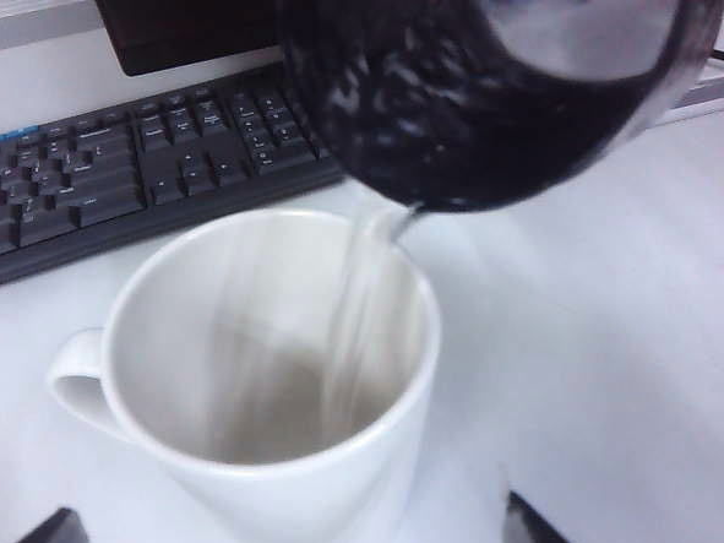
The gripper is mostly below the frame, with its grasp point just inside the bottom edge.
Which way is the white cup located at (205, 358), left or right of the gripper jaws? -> left
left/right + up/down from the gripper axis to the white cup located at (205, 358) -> 3.8 cm left; 3.0 cm down
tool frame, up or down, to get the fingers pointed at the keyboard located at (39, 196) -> down
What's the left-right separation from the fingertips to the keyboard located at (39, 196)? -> 17.5 cm left
